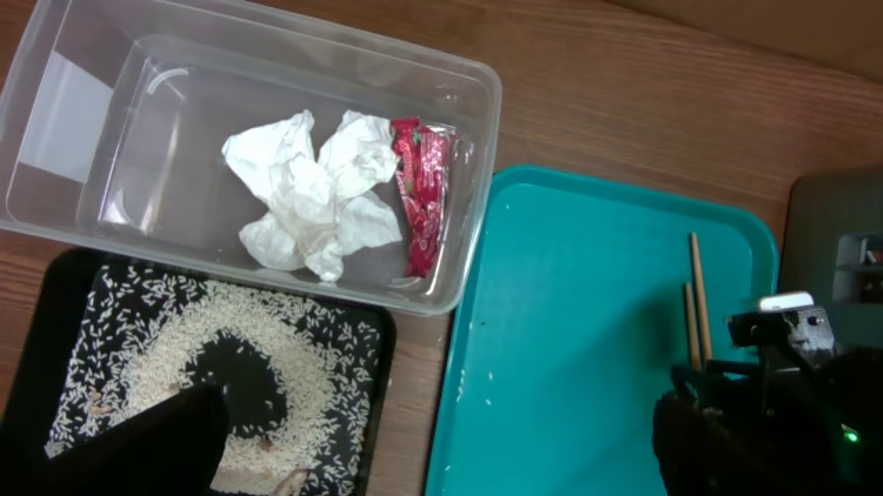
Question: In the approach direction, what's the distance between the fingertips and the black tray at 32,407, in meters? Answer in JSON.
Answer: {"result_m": 0.189}

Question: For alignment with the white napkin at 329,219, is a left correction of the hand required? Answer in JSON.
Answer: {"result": true}

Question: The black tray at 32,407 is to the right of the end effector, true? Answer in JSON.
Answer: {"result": false}

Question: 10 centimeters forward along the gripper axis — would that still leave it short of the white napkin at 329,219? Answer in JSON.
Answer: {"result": true}

